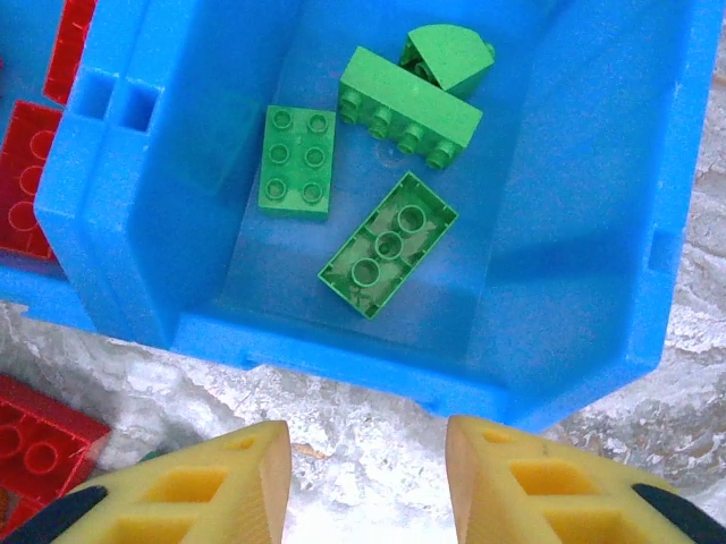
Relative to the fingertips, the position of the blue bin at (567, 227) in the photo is higher.
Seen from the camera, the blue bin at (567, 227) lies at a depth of 156 mm.
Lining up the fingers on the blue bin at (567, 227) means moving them 71 mm right and 20 mm up.
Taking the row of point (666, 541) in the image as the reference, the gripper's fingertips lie above it.
